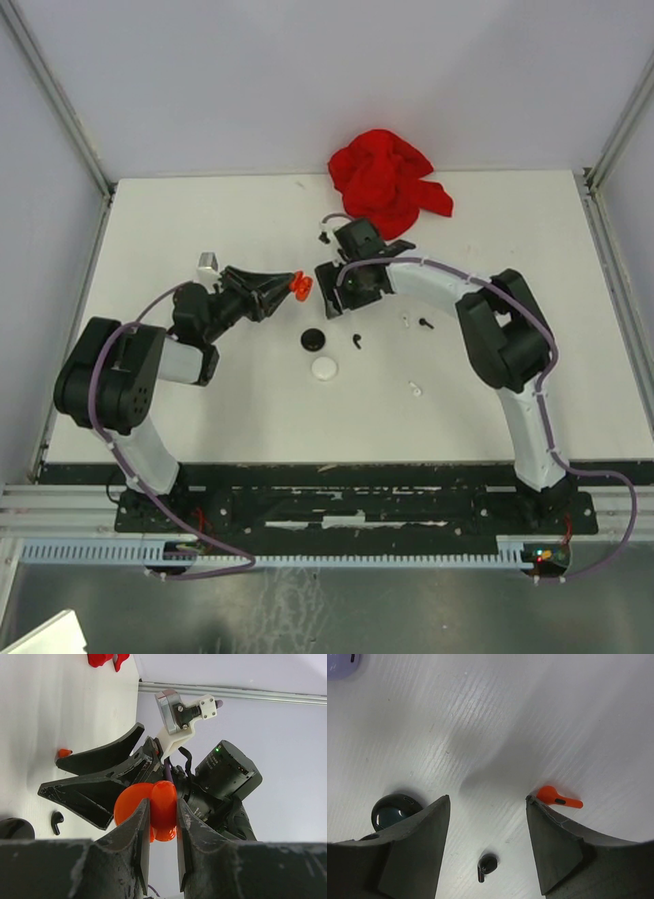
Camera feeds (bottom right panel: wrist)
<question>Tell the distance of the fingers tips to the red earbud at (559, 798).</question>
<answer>approx. 2 inches</answer>
